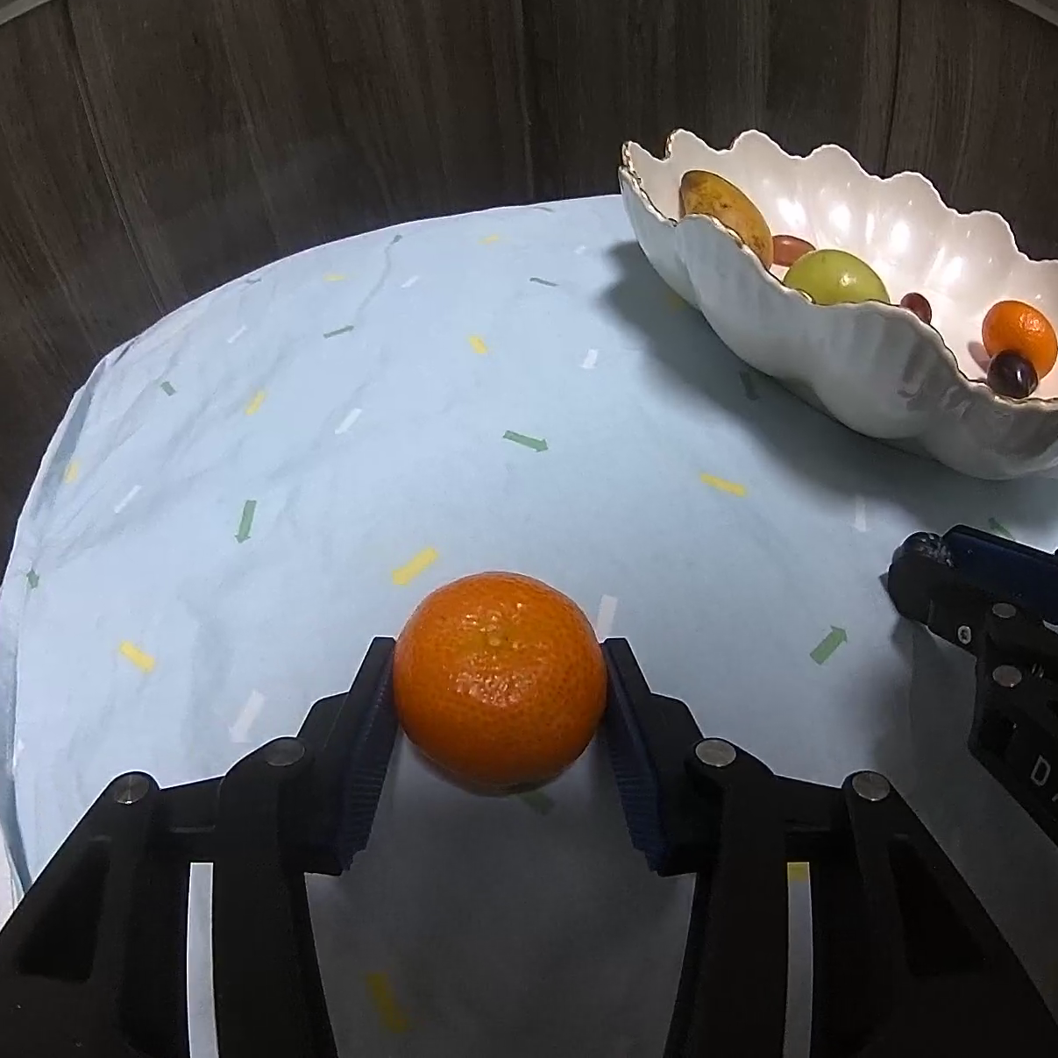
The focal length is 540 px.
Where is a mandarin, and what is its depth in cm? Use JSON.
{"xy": [497, 660], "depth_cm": 9.4}
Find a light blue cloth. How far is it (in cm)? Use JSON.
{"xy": [507, 925], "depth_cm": 8.9}
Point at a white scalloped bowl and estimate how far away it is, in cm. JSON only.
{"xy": [897, 379], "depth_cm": 11.3}
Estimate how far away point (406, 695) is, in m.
0.10
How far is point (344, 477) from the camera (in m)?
0.17
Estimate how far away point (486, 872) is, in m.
0.10
